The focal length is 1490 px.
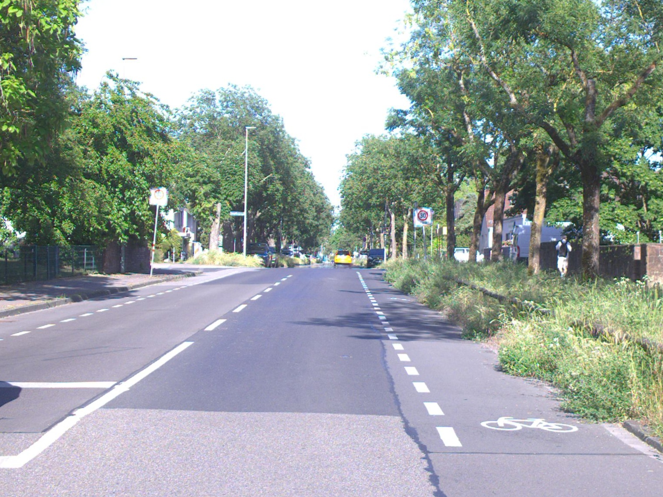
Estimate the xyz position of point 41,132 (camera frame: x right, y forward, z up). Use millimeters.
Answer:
(-6257, 32333, 2501)

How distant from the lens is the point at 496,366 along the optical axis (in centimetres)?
1775

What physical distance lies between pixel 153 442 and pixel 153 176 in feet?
151

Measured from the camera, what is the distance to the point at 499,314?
2294 cm

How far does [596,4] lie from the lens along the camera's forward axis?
119 ft

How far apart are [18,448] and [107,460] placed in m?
0.81

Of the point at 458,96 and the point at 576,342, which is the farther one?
the point at 458,96

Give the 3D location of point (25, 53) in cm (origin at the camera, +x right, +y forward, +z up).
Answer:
(-686, 3349, 434)

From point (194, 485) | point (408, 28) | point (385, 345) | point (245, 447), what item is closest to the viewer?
point (194, 485)

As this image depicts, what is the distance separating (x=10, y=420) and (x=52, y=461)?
2024mm

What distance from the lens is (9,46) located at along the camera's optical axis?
30.5 metres

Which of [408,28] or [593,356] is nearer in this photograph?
[593,356]

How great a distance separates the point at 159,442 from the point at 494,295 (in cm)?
1769

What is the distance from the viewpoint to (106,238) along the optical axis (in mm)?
56753

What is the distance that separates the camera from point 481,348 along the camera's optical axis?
20766mm

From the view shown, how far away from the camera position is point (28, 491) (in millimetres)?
8429

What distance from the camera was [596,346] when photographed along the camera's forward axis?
14313 millimetres

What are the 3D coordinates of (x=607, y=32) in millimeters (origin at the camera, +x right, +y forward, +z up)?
(6637, 35838, 5153)

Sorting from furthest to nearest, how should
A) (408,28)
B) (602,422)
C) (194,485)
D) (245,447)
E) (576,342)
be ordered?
(408,28) > (576,342) > (602,422) > (245,447) > (194,485)

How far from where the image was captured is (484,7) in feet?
102

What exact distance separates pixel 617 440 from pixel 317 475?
3.05 meters

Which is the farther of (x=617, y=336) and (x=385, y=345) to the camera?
(x=385, y=345)

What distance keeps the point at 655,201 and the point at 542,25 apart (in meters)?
39.9
